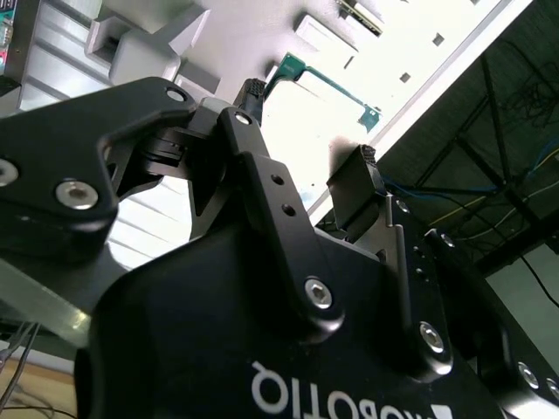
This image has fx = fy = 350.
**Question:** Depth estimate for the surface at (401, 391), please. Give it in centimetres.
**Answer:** 7.1

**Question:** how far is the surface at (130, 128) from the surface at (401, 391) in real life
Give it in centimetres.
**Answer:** 8.6

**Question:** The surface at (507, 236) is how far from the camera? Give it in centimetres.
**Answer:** 156.0

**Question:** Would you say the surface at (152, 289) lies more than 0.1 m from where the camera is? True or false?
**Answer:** false

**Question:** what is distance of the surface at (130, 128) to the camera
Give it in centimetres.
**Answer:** 8.6

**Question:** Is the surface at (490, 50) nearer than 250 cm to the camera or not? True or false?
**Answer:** true

